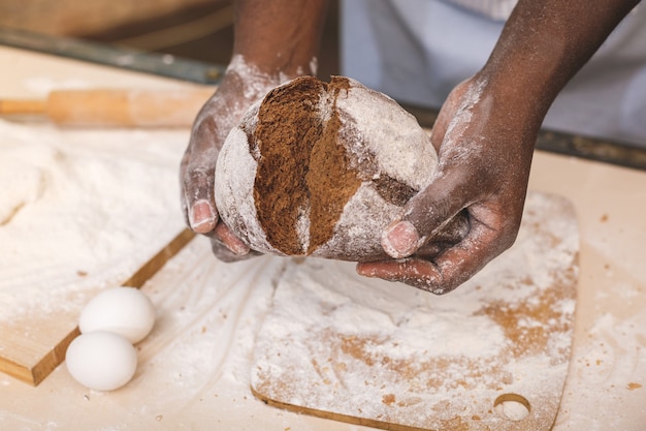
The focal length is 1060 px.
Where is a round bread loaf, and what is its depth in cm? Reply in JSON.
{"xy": [322, 170], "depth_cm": 76.2}
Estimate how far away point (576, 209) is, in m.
1.00
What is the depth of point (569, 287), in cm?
88.9
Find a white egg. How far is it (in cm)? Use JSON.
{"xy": [119, 313], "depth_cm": 81.8}
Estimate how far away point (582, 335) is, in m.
0.85
